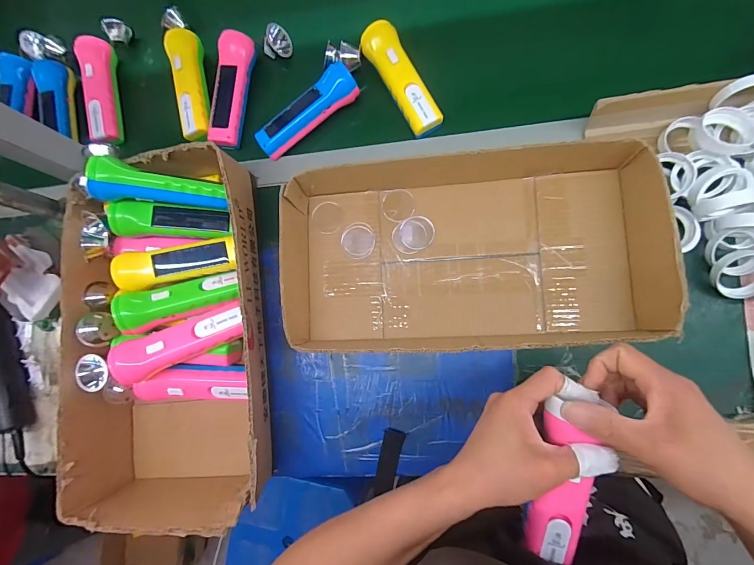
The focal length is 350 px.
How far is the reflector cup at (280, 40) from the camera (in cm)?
51.1
